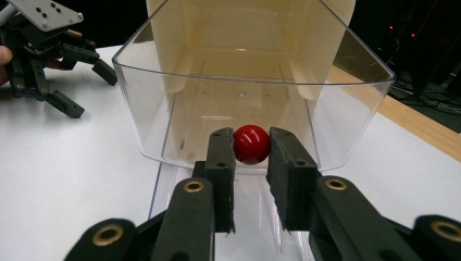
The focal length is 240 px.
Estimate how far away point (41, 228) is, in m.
0.21
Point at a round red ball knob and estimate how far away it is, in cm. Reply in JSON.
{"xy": [251, 144], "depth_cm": 10.1}
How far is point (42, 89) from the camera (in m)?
0.29
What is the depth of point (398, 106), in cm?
41.8
